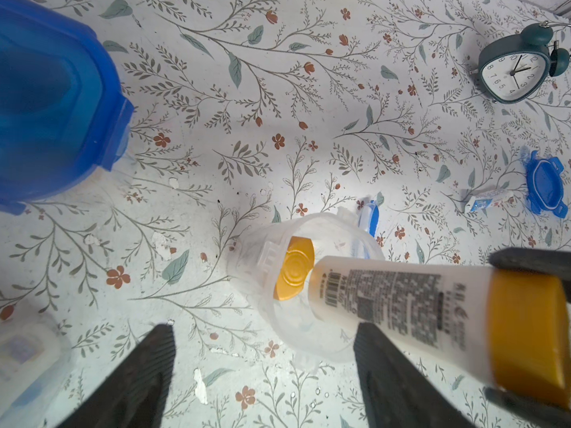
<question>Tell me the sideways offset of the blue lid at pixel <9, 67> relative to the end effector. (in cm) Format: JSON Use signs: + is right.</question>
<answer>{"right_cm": -12.1}</answer>
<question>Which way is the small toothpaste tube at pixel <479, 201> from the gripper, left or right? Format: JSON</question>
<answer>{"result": "right"}</answer>
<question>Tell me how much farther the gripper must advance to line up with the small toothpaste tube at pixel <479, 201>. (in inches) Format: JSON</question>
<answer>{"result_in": 10.4}</answer>
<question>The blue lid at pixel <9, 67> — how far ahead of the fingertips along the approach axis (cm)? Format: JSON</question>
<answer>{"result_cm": 7.1}</answer>
